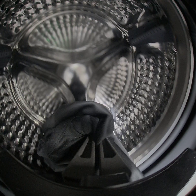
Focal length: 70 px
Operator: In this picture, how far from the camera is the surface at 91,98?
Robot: Maybe 21 centimetres.
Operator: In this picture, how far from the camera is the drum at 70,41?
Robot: Maybe 13 centimetres.
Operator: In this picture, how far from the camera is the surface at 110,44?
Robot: Maybe 17 centimetres.
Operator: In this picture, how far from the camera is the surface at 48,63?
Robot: Maybe 14 centimetres.
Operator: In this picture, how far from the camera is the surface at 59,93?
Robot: Maybe 18 centimetres.
